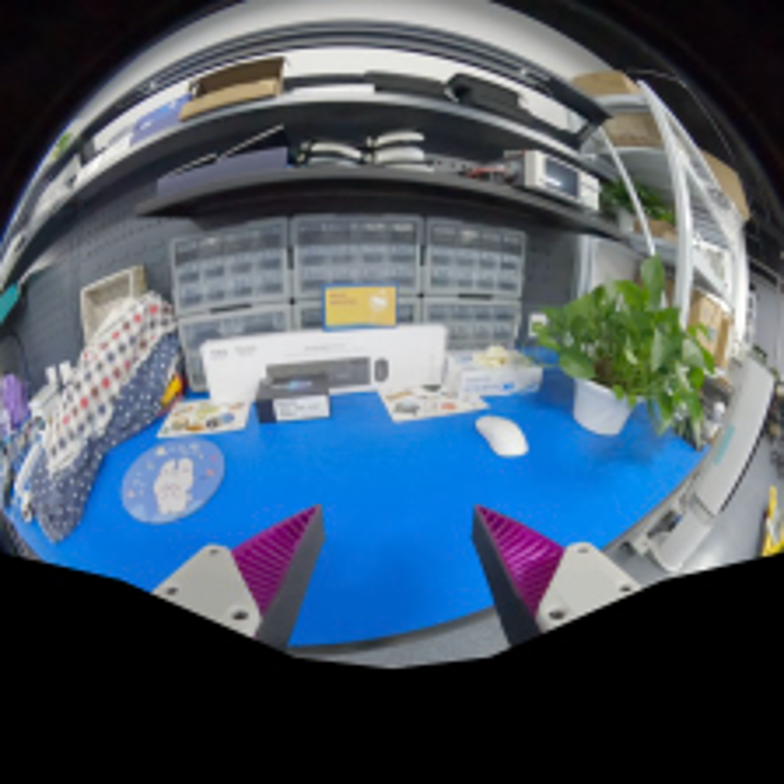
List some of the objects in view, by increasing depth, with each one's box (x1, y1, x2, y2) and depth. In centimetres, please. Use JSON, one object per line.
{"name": "round bunny mouse pad", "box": [122, 438, 224, 525], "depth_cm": 37.7}
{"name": "white electronic device", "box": [522, 150, 598, 210], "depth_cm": 43.4}
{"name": "white computer mouse", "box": [476, 416, 528, 458], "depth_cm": 48.2}
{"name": "small black box", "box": [256, 374, 329, 424], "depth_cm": 54.8}
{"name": "clear plastic drawer cabinet", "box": [172, 220, 290, 315], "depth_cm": 55.7}
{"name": "sticker sheet", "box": [158, 399, 248, 438], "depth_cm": 56.3}
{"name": "clear plastic drawer cabinet", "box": [290, 214, 424, 298], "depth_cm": 58.0}
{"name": "yellow box", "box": [322, 284, 396, 329], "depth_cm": 58.4}
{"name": "sticker sheet", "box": [378, 385, 486, 424], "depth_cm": 62.4}
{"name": "white tissue box", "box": [444, 350, 542, 396], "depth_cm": 62.5}
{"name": "clear plastic drawer cabinet", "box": [424, 217, 525, 301], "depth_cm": 65.5}
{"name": "white electronic device", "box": [200, 326, 448, 402], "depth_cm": 65.6}

